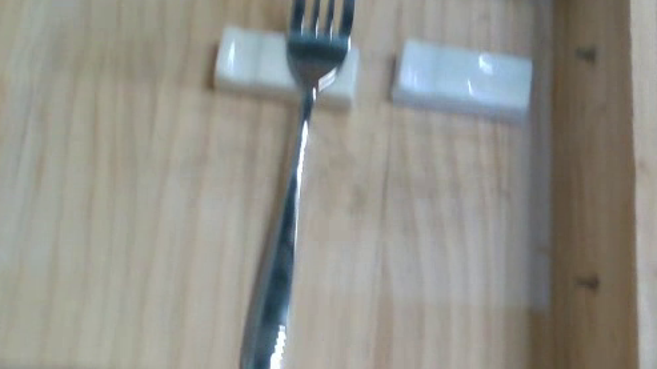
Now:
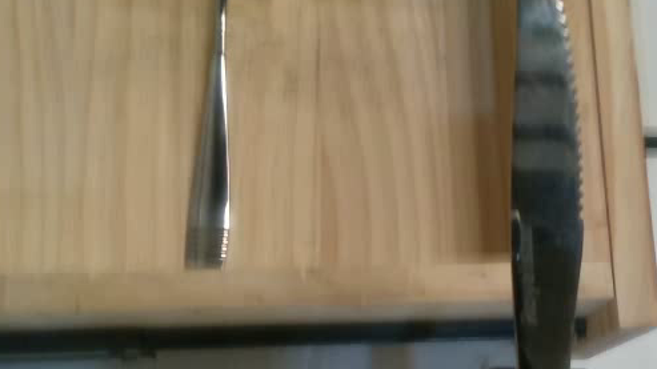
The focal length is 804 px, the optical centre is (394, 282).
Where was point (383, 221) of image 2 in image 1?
[436, 342]
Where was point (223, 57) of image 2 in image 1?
[300, 170]
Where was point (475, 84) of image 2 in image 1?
[532, 218]
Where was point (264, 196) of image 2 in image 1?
[323, 306]
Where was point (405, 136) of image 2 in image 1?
[463, 261]
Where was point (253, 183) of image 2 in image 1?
[314, 292]
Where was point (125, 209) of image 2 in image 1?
[188, 308]
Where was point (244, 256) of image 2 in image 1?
[299, 364]
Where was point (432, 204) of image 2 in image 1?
[484, 329]
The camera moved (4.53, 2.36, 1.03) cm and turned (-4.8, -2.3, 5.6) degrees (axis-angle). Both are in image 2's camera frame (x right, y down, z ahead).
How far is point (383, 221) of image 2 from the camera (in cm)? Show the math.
Same point in image 1: (436, 342)
Lens distortion: small
Corrected for the turn = (436, 342) rotated by (4.8, 2.3, -5.6) degrees = (471, 269)
Shift in x = 471 - 383 = 88 px
Pixels from centre = 471 - 394 = 77 px
Depth = (focal length × move right - pixels from centre × move ahead) / shift = (804 × 4.53 - 77 × 1.03) / 88 = (3642.12 - 79.31) / 88 = 3562.81 / 88 = 40.5 cm
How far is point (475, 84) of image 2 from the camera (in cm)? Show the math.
Same point in image 1: (532, 218)
Lens distortion: small
Corrected for the turn = (532, 218) rotated by (4.8, 2.3, -5.6) degrees = (557, 134)
Shift in x = 557 - 475 = 82 px
Pixels from centre = 557 - 394 = 163 px
Depth = (focal length × move right - pixels from centre × move ahead) / shift = (804 × 4.53 - 163 × 1.03) / 82 = (3642.12 - 167.89) / 82 = 3474.23 / 82 = 42.4 cm
